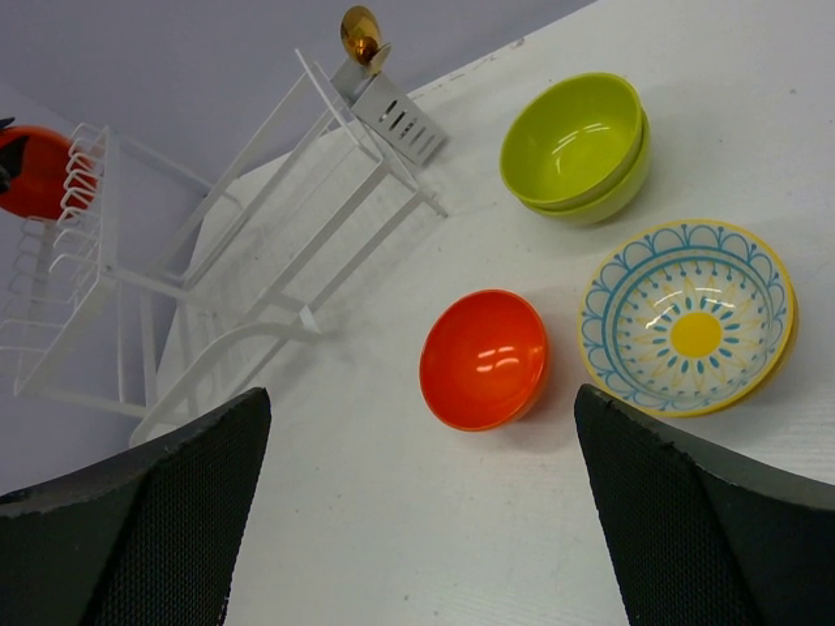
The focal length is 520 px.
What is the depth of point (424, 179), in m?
0.595
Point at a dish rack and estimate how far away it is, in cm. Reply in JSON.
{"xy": [294, 222], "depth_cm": 74.3}
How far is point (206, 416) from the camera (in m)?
0.115
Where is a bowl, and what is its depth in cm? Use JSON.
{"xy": [485, 351], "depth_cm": 42.9}
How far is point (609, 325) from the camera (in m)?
0.350
